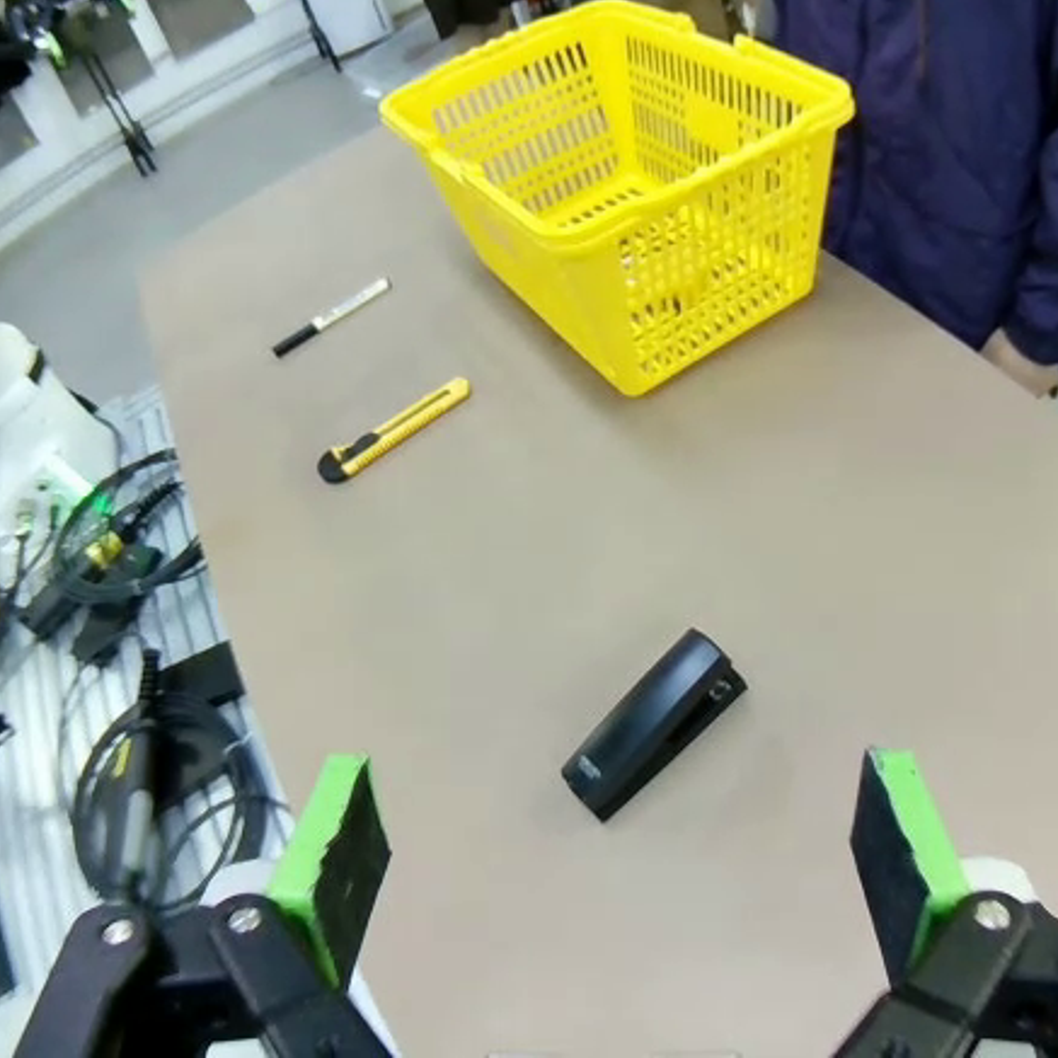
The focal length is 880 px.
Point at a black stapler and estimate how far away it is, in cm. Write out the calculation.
Pixel: (688, 688)
Opposite edges: (579, 797), (723, 653)
Apparent size = √((723 - 579)² + (797 - 653)²) = 204 px
Actual size ≈ 11.3 cm
Depth = focal length · actual size / apparent size = 880 · 11.3 / 204 = 48.7 cm
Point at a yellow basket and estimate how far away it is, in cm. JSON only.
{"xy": [630, 163], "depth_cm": 85.6}
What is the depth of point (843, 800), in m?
0.46
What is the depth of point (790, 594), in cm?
55.0
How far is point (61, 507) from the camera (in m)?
0.94
